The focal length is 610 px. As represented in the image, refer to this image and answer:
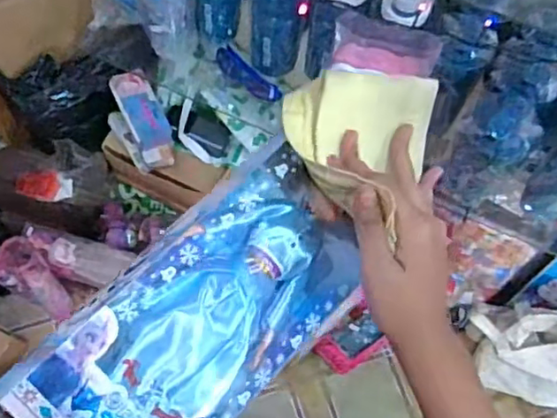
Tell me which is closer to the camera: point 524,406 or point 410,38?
point 410,38

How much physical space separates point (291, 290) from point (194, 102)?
837 mm

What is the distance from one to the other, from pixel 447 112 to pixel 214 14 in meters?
0.389

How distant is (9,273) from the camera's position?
1.194 meters

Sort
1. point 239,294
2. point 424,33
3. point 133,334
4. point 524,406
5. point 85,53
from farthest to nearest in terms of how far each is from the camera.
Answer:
point 524,406
point 85,53
point 424,33
point 239,294
point 133,334

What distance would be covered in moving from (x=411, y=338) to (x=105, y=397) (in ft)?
0.648

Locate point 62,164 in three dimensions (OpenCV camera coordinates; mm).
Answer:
(-404, -83, 1123)

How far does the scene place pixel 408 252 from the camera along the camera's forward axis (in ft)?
1.296

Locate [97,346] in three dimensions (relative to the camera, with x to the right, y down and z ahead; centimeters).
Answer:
(-11.1, 8.5, 36.3)

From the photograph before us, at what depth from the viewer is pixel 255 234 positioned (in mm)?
456

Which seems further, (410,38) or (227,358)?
(410,38)

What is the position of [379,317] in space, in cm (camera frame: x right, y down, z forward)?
(6.5, 7.1, 39.8)

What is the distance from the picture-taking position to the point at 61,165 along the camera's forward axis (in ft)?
3.680

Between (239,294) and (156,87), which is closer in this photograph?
(239,294)

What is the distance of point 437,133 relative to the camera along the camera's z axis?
0.908 metres

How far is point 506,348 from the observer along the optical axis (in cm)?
128.0

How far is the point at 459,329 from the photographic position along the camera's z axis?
1.410m

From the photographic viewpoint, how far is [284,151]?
1.455 ft

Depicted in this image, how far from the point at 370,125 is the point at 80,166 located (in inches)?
31.52

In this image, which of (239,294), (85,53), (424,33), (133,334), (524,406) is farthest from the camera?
(524,406)

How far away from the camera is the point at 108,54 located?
117.1 cm

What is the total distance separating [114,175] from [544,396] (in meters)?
1.076

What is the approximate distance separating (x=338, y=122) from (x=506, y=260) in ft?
3.049
